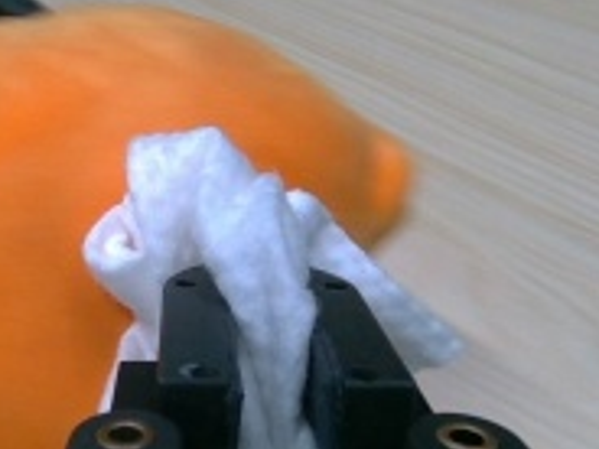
Find the depth of the spot at [483, 105]. [centimeters] Reply in plain English.
The z-distance from the camera to the spot at [483, 105] is 28.6cm.
which is nearer, the spot at [170, 203] or the spot at [571, 444]
Reply in plain English.
Comparing the spot at [170, 203] with the spot at [571, 444], the nearer to the camera is the spot at [170, 203].
When you look at this photo, can you tell me which of the two, the spot at [359, 56] or the spot at [40, 196], is positioned farther away from the camera that took it? Reply in plain English.
Of the spot at [359, 56] and the spot at [40, 196], the more distant from the viewpoint is the spot at [359, 56].
